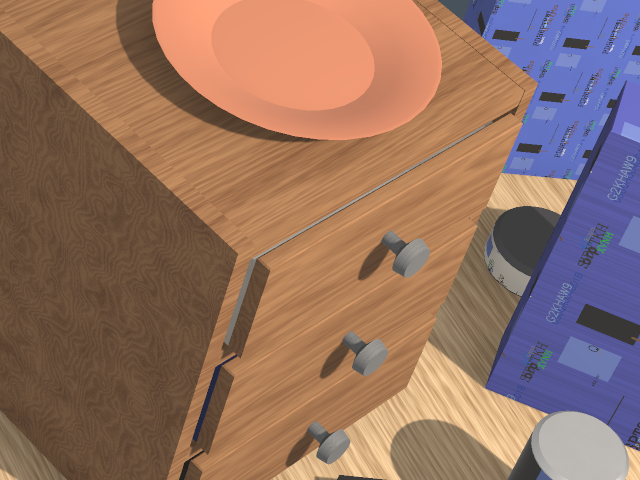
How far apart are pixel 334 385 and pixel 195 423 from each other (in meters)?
0.15

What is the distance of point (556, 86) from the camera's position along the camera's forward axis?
1671mm

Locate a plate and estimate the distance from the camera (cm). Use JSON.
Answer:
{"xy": [305, 61], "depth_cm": 127.5}

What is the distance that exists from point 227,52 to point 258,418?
9.91 inches

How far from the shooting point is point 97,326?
1292mm

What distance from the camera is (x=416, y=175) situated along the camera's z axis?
125.7 centimetres

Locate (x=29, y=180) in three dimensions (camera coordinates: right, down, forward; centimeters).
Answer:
(-19.0, -3.9, 127.7)

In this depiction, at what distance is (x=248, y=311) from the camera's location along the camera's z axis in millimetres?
1202

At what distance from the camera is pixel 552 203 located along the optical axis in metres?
1.73

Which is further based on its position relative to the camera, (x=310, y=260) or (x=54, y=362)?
(x=54, y=362)

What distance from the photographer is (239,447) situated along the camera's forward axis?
133.7cm

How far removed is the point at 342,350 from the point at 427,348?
233mm

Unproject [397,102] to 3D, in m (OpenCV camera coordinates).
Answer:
(0.050, -0.089, 1.254)

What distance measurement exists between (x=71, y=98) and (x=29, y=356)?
24.4cm

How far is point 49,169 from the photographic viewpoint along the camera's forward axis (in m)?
1.25

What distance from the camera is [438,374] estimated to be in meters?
1.56

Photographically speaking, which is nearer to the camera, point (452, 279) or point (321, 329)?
point (321, 329)

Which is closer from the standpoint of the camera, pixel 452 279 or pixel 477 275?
pixel 452 279
